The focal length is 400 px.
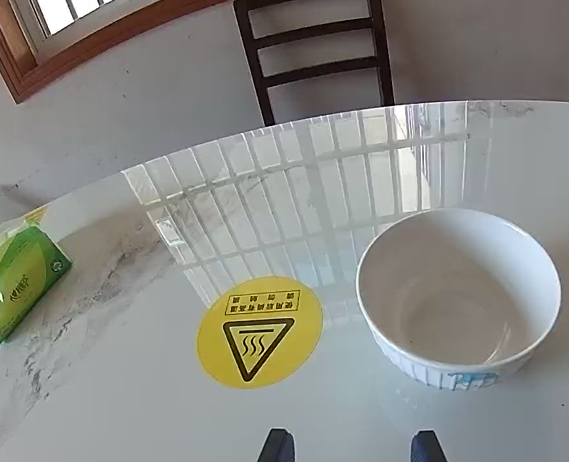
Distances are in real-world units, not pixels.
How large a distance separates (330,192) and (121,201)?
11.17 inches

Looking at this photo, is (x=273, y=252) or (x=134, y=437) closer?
(x=134, y=437)

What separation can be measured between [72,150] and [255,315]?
109.2 centimetres

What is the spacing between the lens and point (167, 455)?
0.746 feet

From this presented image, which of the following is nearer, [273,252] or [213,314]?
[213,314]

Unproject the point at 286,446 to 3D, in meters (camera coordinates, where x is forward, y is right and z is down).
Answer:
(0.099, -0.001, 0.059)

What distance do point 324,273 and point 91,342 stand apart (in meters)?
0.22

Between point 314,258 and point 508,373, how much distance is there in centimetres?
18.3

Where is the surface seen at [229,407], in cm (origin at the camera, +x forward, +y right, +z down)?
(24.2, -3.9, 11.4)

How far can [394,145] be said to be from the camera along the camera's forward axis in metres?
0.42

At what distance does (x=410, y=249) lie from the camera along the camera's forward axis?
0.24m

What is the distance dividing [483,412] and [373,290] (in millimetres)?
98

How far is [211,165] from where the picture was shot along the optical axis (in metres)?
0.49

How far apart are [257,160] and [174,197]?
4.14 inches

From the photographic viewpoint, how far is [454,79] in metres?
0.99

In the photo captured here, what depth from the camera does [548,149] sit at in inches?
14.48

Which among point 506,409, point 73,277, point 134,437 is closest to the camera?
point 506,409

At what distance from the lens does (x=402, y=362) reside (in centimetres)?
18.3

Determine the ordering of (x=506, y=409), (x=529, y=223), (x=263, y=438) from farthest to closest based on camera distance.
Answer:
1. (x=529, y=223)
2. (x=263, y=438)
3. (x=506, y=409)

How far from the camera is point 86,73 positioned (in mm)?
969

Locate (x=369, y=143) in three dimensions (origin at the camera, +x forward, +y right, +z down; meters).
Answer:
(0.438, 0.091, -0.102)

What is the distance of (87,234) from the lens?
473 millimetres

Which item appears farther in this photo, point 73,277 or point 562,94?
point 562,94
